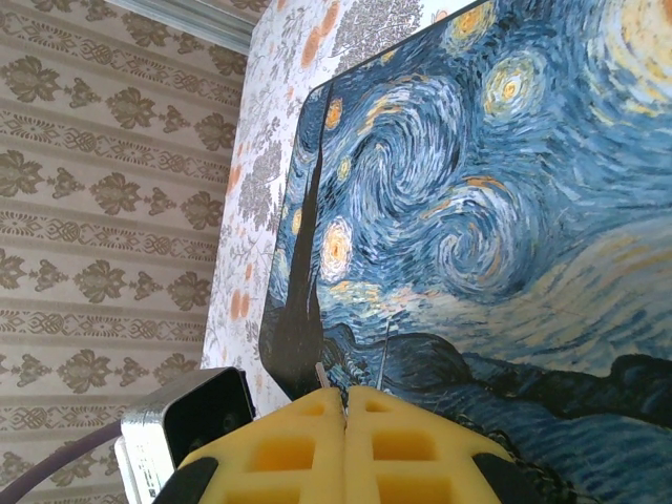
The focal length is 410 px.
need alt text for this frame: Yellow gripper fingers over a mat printed with a swirling blue and yellow night-sky painting.
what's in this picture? A wrist-camera view of yellow gripper fingers over a Starry Night print lying on a patterned surface, with a small black-and-silver device with a cable at lower left and brown patterned wallpaper beyond.
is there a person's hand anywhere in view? No, no hand visible.
Verify: the point at 55,332 has smaller depth from the camera than the point at 322,374. No.
